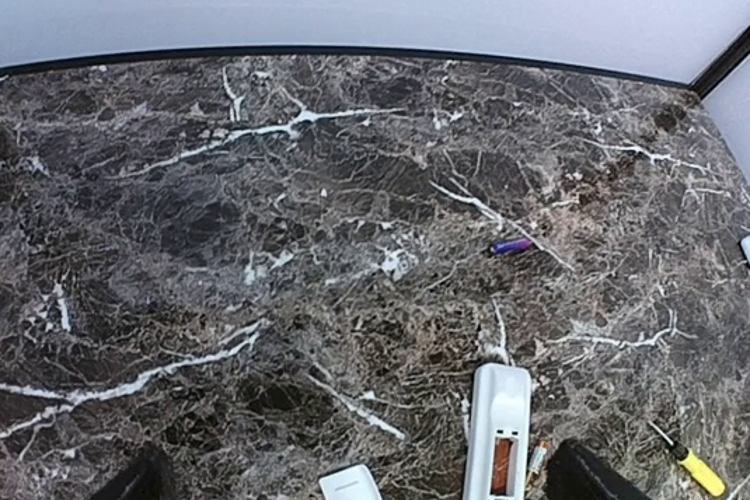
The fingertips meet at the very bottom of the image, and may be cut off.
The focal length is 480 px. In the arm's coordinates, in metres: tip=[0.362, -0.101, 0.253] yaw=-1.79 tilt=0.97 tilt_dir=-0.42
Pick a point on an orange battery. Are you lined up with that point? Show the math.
Orange battery: at (499, 469)
Where the gripper would land if it went straight down: (267, 472)
Error right in the image ~ 0.171 m
Error up in the image ~ -0.004 m
Image right, in the arm's axes = (cos(yaw), sin(yaw)) = (cos(-1.79), sin(-1.79)) = (-0.217, -0.976)
Image up, in the arm's axes = (-sin(yaw), cos(yaw)) = (0.976, -0.217)
Move = error right * image right + error up * image up = 0.171 * (-0.217, -0.976) + (-0.004) * (0.976, -0.217) = (-0.041, -0.166) m
Goal = tip + move = (0.362, -0.101) + (-0.041, -0.166) = (0.321, -0.267) m
Length of the move = sqrt((-0.041)**2 + (-0.166)**2) = 0.171 m
Lined up (within 0.02 m)? 0.171 >= 0.02, so no
